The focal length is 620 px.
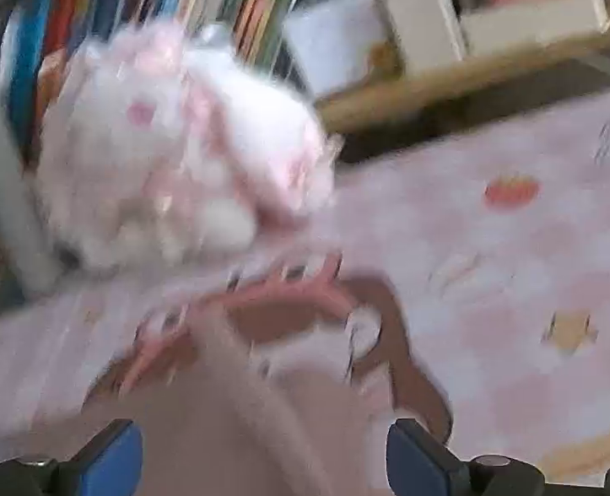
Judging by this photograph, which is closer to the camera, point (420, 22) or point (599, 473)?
point (599, 473)

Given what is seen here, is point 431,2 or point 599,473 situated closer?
point 599,473

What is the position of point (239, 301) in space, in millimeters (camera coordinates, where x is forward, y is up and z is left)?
(394, -33, 41)

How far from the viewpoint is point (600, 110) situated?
1.428 feet

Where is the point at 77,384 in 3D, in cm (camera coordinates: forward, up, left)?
(38.1, -8.7, 14.6)

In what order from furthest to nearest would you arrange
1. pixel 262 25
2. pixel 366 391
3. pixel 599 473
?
pixel 262 25, pixel 366 391, pixel 599 473

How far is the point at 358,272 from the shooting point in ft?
1.227

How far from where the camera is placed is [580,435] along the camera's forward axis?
0.722ft

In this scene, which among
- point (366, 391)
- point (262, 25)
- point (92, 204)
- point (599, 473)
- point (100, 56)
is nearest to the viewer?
point (599, 473)

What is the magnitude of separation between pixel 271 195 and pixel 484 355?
0.664ft

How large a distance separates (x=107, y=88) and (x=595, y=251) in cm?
32.4

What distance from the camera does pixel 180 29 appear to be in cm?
43.1

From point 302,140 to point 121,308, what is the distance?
0.177m

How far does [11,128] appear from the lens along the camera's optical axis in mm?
557

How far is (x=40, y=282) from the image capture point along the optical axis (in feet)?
1.661

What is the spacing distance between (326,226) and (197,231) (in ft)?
0.299

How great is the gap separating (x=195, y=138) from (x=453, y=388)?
242 millimetres

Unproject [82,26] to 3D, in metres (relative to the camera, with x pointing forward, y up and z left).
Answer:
(0.532, 0.207, 0.201)

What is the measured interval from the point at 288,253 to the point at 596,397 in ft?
0.780

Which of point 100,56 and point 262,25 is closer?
point 100,56

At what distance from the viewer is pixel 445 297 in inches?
12.70

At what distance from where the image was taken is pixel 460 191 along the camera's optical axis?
409 mm

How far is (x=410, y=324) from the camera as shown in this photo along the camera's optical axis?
31.5 cm
